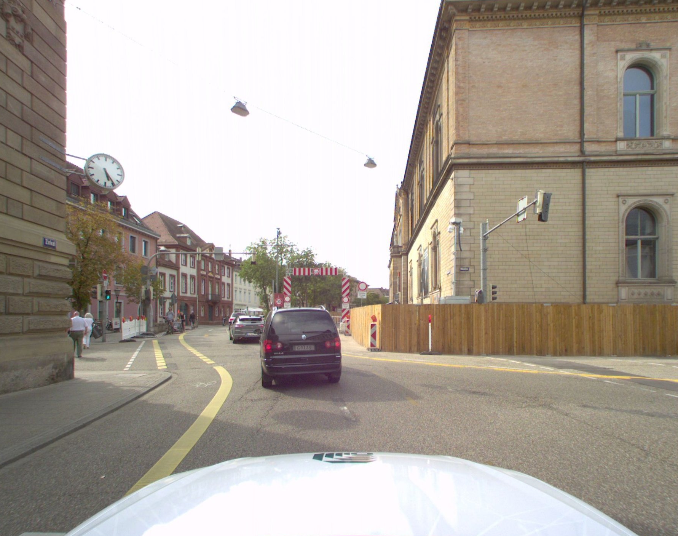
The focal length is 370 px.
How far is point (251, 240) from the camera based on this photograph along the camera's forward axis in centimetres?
5332

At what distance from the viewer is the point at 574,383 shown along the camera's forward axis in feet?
26.5

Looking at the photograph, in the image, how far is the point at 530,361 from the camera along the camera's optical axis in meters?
11.7

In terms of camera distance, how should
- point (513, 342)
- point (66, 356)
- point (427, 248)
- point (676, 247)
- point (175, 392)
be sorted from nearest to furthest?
point (175, 392) → point (66, 356) → point (513, 342) → point (676, 247) → point (427, 248)

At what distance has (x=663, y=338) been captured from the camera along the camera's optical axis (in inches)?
551

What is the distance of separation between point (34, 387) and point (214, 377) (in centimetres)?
369

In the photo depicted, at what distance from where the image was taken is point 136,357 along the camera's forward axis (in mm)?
13886

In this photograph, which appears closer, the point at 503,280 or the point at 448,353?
the point at 448,353

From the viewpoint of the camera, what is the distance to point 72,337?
891cm

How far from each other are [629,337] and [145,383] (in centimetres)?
1669

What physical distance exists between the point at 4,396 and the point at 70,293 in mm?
2819

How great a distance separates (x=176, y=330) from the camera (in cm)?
2816

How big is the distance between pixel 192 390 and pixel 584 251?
2020 centimetres

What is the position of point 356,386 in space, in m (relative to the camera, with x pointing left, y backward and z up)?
(-0.38, -7.73, -2.53)

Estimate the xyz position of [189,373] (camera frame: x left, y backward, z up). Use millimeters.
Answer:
(4241, -10122, -2952)

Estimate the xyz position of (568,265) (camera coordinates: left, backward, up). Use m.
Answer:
(-12.01, -19.50, 0.06)

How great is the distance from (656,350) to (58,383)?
19418 millimetres

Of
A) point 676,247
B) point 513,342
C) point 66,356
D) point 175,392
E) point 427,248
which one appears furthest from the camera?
point 427,248

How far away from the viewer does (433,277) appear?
27297 mm

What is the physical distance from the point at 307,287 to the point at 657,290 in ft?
138

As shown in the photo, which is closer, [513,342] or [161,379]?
[161,379]

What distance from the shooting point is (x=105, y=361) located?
509 inches

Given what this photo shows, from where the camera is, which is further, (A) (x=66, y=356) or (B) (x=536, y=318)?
(B) (x=536, y=318)
